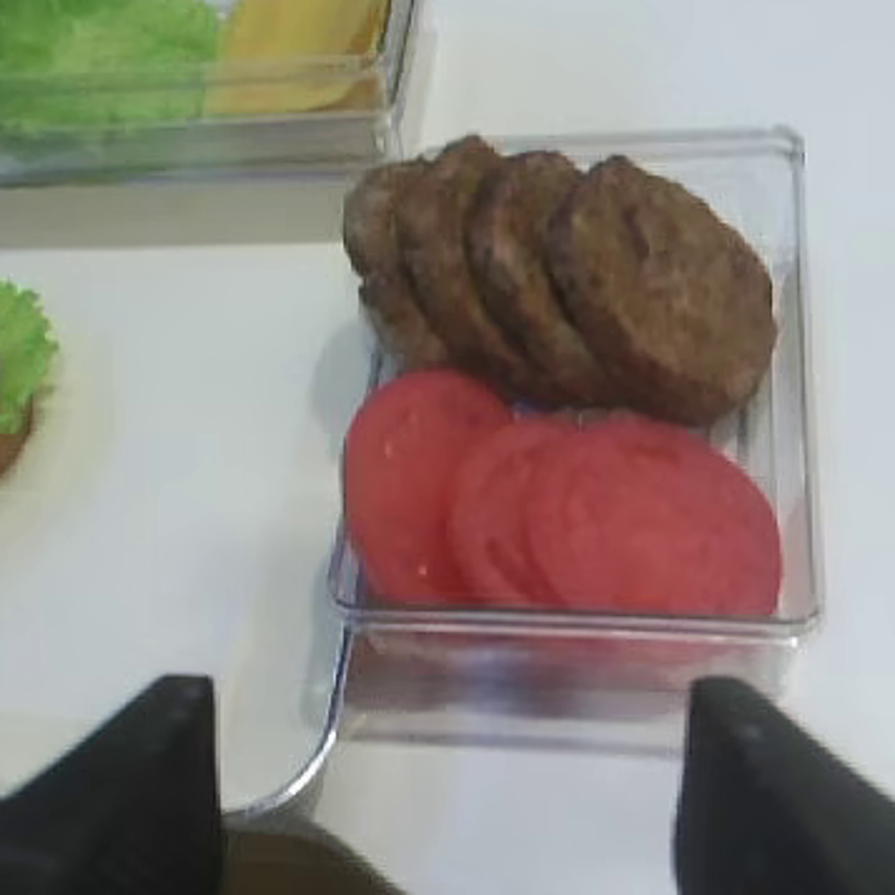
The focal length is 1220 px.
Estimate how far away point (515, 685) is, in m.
0.369
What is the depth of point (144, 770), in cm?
9.6
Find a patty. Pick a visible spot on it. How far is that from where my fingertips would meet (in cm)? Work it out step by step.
Where the fingertips would meet: pixel (448, 767), depth ≈ 12.2 cm
Patty: pixel (665, 292), depth ≈ 39.1 cm
Forward = object depth - fingertip depth = 39.1 - 12.2 = 26.9 cm
Right of the fingertips ≈ 6.8 cm
Down from the fingertips ≈ -9.7 cm
Total distance = sqrt(forward^2 + right^2 + down^2) = sqrt(26.9^2 + 6.8^2 + (-9.7)^2) = 29.4 cm
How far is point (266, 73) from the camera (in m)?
0.478
